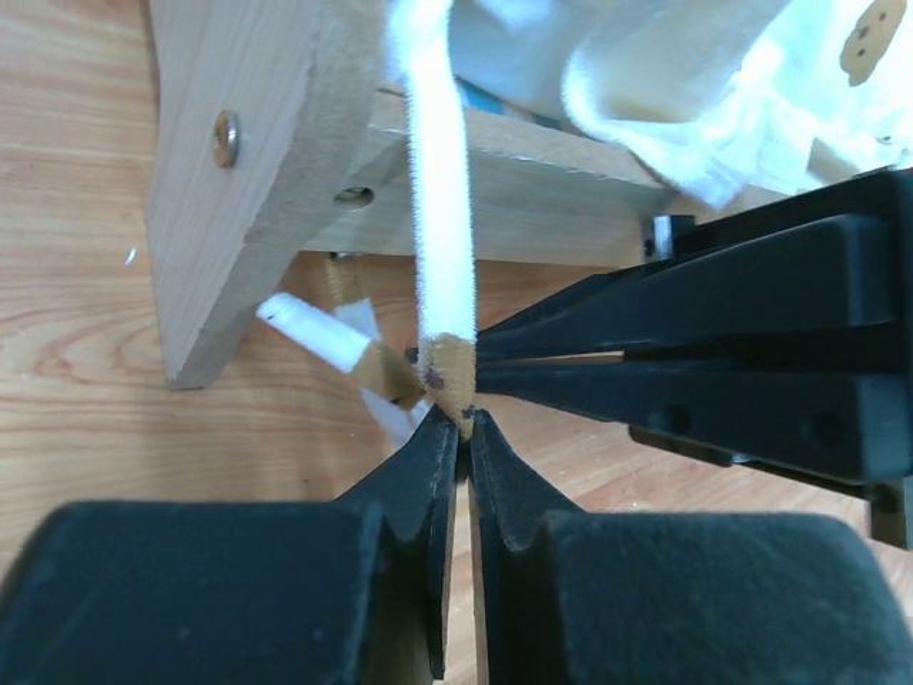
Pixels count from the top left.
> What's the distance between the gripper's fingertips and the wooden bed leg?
9.1 centimetres.
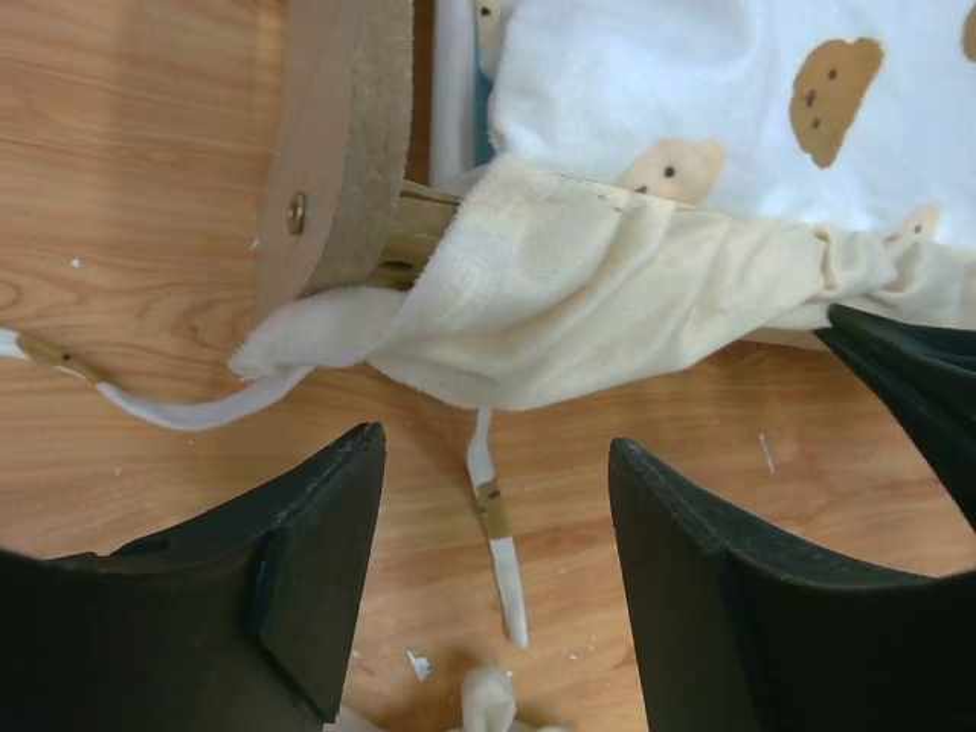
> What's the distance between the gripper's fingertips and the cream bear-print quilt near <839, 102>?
15.8 centimetres.
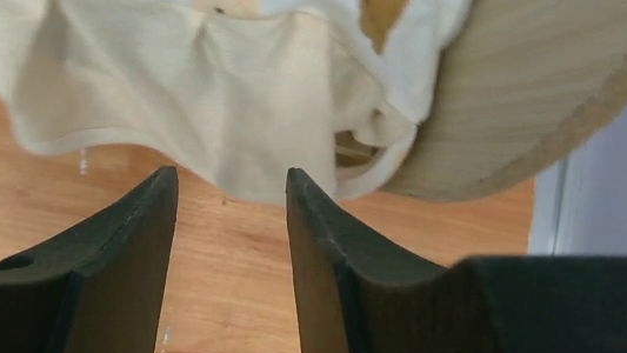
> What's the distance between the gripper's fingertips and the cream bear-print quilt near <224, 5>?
8.3 centimetres.
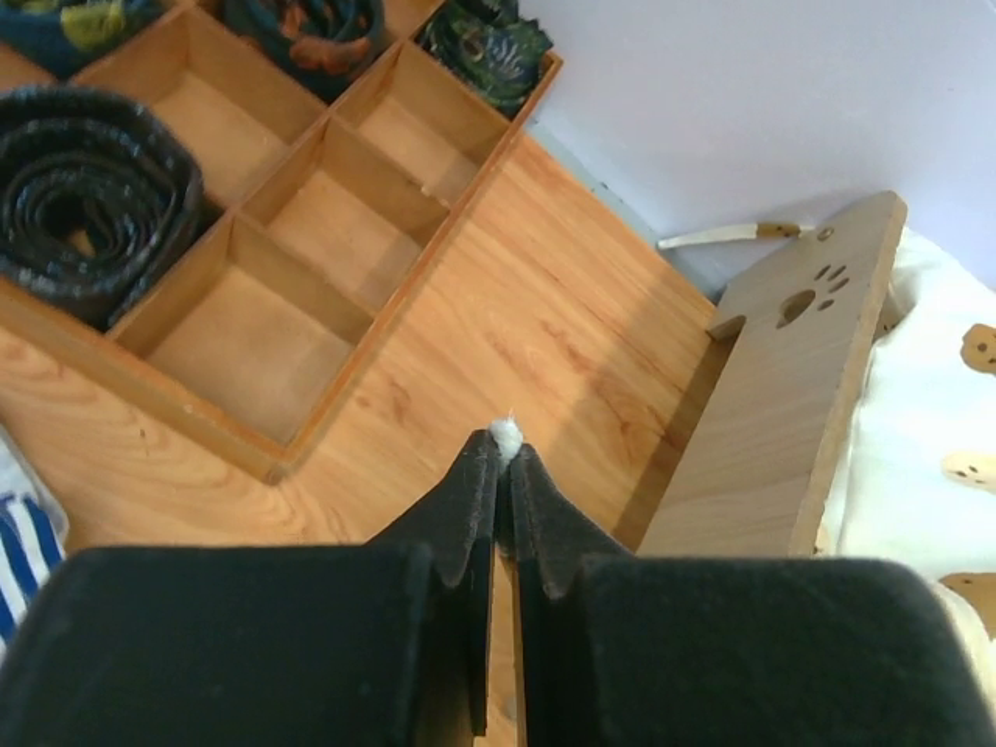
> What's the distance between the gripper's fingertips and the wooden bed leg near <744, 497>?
18.1 centimetres.
